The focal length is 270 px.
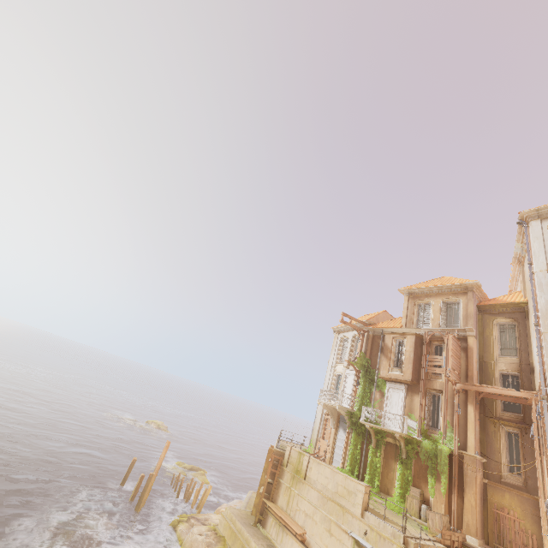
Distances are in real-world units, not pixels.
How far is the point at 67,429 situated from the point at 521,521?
169 ft

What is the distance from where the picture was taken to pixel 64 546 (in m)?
16.9

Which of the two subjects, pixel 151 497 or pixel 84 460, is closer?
pixel 151 497

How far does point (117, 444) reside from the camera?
135 feet

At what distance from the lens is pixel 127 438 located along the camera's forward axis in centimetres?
4566

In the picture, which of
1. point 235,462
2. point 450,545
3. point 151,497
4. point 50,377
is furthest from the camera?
point 50,377

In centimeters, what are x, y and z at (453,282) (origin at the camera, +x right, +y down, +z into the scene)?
(1510, 76, 2306)

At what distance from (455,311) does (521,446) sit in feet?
31.3

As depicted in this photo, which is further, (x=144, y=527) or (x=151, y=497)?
(x=151, y=497)

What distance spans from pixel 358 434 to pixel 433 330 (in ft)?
34.9

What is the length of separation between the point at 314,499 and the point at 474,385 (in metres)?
13.1

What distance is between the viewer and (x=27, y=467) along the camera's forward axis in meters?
25.9

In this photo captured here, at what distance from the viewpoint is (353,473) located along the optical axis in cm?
2144

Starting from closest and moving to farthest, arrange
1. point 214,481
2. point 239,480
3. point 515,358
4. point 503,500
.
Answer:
point 503,500, point 515,358, point 214,481, point 239,480

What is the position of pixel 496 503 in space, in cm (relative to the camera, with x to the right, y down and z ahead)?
(1348, 1395, 1662)

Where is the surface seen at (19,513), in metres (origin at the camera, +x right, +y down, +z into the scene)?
(-18.07, 16.98, 19.44)

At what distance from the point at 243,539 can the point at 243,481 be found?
29738 mm

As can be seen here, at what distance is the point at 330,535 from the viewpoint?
16.1m

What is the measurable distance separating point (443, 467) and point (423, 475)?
6.00ft

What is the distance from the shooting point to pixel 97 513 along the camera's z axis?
21891 millimetres

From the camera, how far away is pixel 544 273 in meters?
16.0

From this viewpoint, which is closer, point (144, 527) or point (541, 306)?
point (541, 306)

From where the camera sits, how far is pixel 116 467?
107 feet
